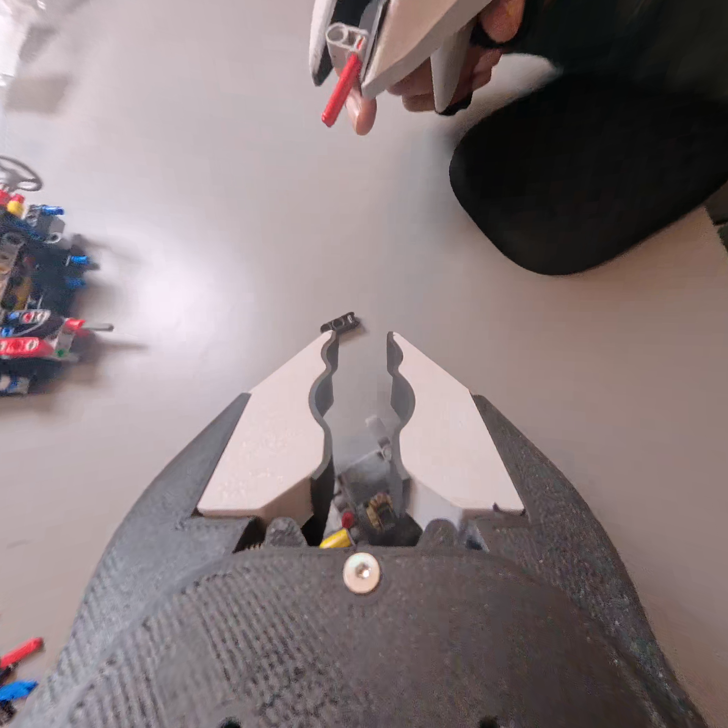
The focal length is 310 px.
Q: If I'm looking through this camera, how far away is the spot at (380, 181) in inches? Round it.
A: roughly 9 in
Q: Next: the spot at (682, 513) or the spot at (22, 19), which is closer to the camera?
A: the spot at (682, 513)
Q: how far away is the spot at (45, 314) from the camera in this shot
Give it in inches. Round it.
A: roughly 6 in
Q: Would you say the spot at (243, 656) is behind the spot at (420, 18), depth-wise, from the camera's view? (yes/no)
A: no
